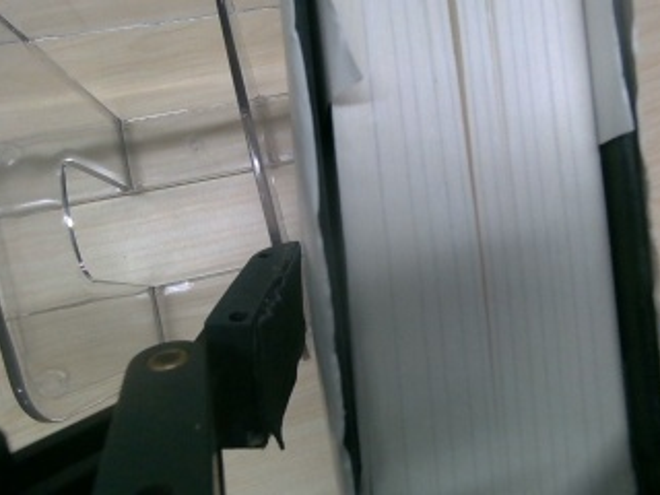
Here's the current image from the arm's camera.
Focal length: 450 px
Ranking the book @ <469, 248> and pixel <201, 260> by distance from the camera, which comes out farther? pixel <201, 260>
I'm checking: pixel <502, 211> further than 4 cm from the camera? yes
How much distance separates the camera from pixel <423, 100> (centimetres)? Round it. ~6 cm
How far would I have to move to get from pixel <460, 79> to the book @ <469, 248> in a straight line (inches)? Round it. ~1 in
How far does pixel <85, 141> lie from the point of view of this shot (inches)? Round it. ~10 in
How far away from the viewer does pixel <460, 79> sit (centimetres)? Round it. ~6 cm
